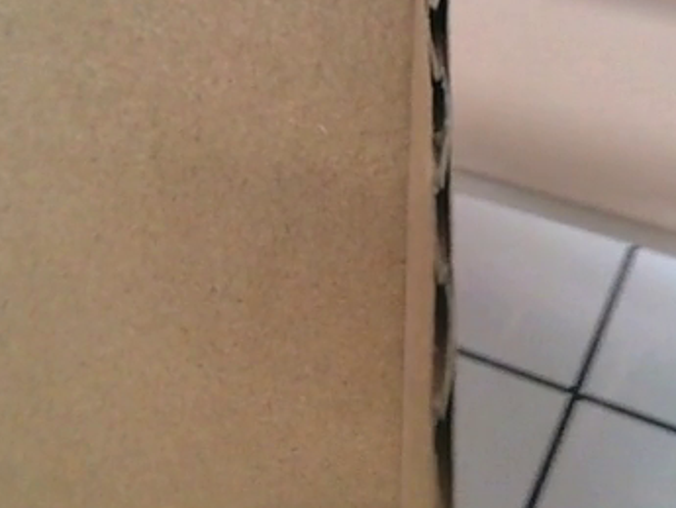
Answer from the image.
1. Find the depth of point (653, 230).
approx. 36.2 cm
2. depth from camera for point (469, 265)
approx. 34.8 cm
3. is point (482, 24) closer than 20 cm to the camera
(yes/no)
no
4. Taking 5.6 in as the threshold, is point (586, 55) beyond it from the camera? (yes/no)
yes
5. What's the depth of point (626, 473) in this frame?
approx. 26.4 cm
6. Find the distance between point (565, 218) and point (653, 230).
approx. 4.2 cm
